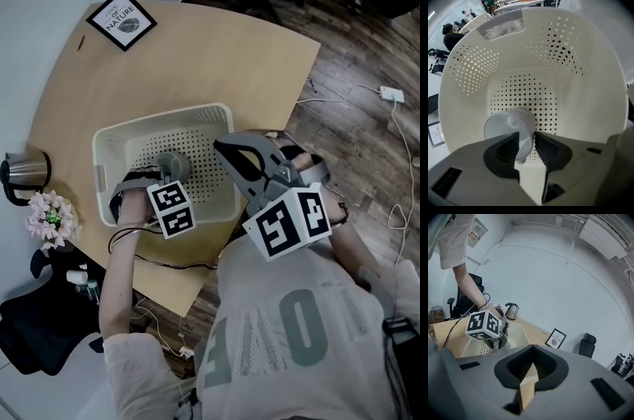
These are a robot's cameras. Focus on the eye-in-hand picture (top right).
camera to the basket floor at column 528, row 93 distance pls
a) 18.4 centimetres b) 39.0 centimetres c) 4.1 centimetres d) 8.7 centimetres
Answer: a
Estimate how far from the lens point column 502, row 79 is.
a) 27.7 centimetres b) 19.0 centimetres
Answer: b
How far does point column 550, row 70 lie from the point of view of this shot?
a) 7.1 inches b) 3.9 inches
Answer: a
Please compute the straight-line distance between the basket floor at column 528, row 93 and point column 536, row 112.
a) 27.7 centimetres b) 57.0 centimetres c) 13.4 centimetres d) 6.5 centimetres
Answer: d
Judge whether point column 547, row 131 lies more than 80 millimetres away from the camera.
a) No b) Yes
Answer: b
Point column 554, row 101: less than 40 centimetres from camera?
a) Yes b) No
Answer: a
